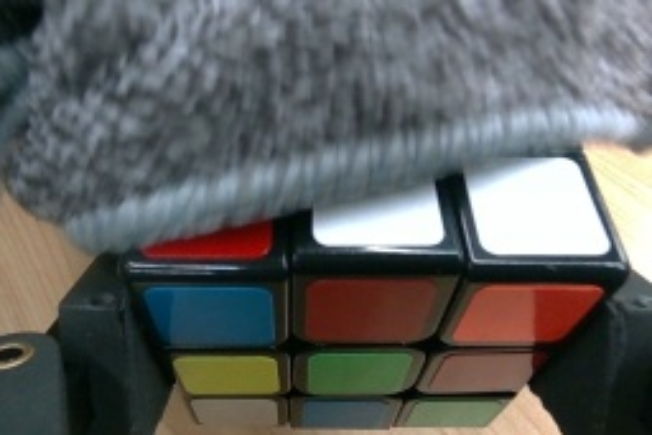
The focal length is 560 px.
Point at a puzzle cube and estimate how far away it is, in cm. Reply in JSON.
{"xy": [375, 311], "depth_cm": 7.4}
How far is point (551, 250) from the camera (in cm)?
6.9
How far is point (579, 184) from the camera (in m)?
0.08
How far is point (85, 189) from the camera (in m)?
0.08
